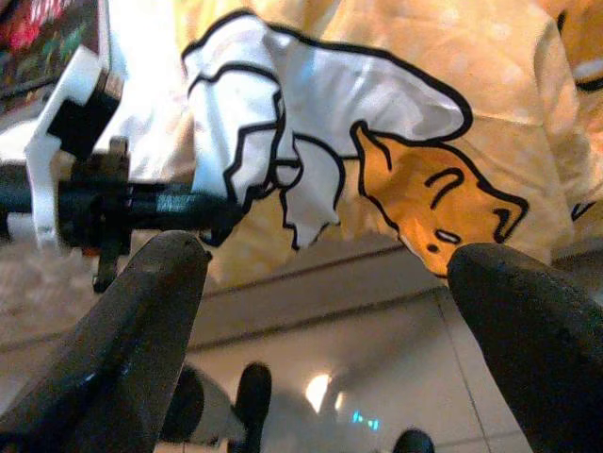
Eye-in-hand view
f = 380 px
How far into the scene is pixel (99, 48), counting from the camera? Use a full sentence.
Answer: In camera coordinates, pixel (99, 48) has a depth of 326 millimetres.
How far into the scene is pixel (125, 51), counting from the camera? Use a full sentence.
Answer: In camera coordinates, pixel (125, 51) has a depth of 337 millimetres.
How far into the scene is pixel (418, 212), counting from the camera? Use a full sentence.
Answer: In camera coordinates, pixel (418, 212) has a depth of 322 millimetres.
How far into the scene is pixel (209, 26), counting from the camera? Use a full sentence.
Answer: In camera coordinates, pixel (209, 26) has a depth of 262 millimetres.
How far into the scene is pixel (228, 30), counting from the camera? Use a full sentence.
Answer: In camera coordinates, pixel (228, 30) has a depth of 255 millimetres.
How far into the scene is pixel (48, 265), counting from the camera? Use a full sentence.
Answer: In camera coordinates, pixel (48, 265) has a depth of 447 millimetres.
